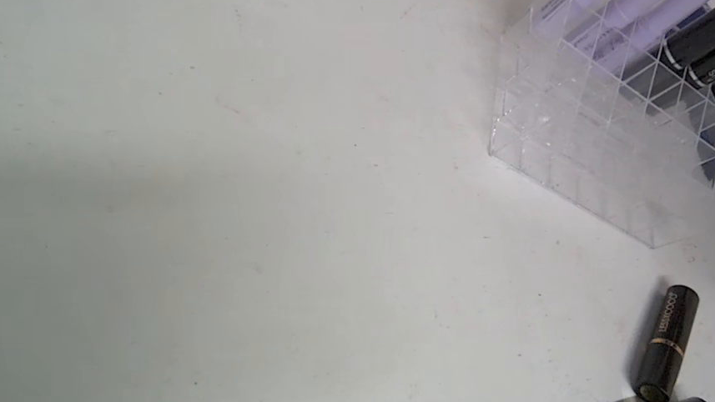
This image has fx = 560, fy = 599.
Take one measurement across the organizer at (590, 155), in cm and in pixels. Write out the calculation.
True size ≈ 10.5 cm
Opposite edges: (541, 184), (663, 63)
Size in the image = √((663 - 541)² + (184 - 63)²) = 172 px
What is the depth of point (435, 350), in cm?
26.6
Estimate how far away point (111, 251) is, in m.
0.208
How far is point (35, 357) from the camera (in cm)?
18.5
